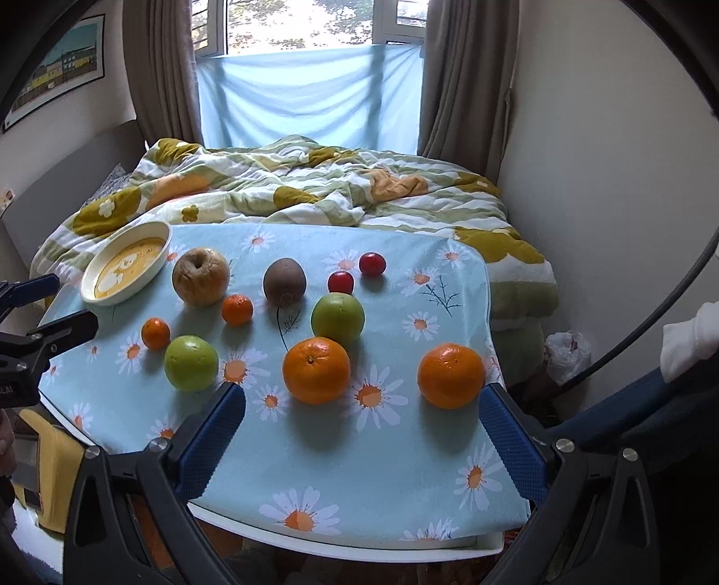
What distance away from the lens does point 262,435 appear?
211 mm

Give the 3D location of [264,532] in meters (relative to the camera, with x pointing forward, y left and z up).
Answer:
(0.151, 0.074, -0.174)

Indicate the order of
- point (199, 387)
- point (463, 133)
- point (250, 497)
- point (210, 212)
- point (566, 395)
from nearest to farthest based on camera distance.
point (250, 497) → point (199, 387) → point (566, 395) → point (210, 212) → point (463, 133)

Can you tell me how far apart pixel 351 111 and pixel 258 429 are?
1.571 meters

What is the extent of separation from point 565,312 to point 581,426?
560 mm

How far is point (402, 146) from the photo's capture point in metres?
1.387

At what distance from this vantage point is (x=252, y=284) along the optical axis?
1.090 ft

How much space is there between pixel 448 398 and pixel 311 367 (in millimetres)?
113

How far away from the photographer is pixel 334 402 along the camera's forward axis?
23.7 cm

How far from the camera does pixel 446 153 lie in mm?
1226

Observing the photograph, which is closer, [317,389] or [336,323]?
[317,389]

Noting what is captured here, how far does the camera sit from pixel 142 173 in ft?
2.744

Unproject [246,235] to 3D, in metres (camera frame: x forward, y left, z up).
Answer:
(0.404, 0.180, 0.115)

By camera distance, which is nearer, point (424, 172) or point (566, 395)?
point (566, 395)

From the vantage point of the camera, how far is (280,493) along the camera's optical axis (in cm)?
17.8

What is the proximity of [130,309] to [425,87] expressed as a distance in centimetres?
144.6

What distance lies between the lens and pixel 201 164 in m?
0.812
